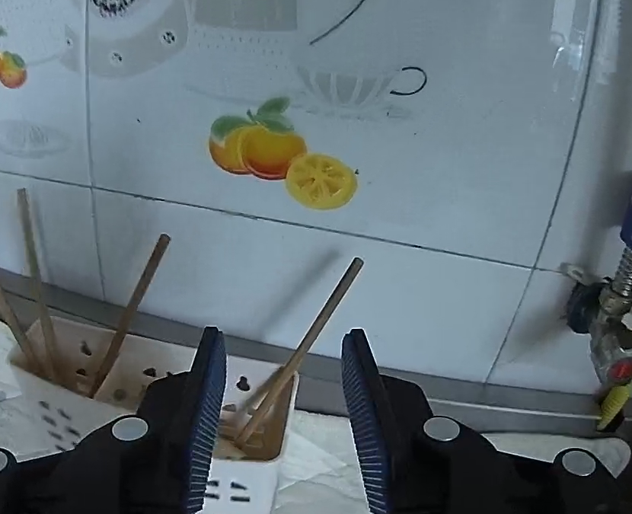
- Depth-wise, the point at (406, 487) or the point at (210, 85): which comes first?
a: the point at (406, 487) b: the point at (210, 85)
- a
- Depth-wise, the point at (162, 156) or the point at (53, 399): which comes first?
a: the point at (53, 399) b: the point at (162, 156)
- a
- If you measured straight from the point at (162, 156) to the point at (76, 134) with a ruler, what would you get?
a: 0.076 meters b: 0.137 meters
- a
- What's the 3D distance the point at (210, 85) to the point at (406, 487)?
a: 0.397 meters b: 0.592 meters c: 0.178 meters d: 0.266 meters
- d
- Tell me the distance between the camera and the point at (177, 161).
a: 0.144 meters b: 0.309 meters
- b
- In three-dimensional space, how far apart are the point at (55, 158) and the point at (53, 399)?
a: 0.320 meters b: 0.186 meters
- b
